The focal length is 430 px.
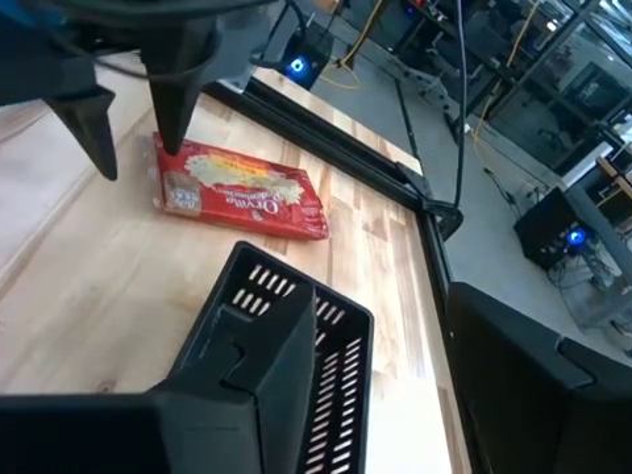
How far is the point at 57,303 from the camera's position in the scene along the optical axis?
0.258 metres

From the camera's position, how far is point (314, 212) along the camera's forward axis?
1.396 feet

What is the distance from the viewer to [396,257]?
494mm

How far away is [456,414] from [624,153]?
3.835m

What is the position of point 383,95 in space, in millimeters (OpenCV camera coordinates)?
(632, -1312, 3931)

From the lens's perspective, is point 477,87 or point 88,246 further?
point 477,87

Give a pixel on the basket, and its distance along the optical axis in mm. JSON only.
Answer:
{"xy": [350, 345], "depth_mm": 307}

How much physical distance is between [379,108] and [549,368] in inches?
147.69

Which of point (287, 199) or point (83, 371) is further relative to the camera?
point (287, 199)

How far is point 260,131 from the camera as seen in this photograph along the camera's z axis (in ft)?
1.713

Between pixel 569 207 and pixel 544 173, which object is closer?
pixel 569 207

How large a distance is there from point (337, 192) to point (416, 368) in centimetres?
23.0

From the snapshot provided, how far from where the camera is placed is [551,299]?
2959 mm

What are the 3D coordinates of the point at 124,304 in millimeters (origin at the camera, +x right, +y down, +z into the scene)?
(-119, 42, 279)

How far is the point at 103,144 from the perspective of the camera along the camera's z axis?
265 mm

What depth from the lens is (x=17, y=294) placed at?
0.822 feet

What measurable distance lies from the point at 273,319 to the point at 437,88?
4945mm

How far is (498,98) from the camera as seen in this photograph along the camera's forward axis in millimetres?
4138
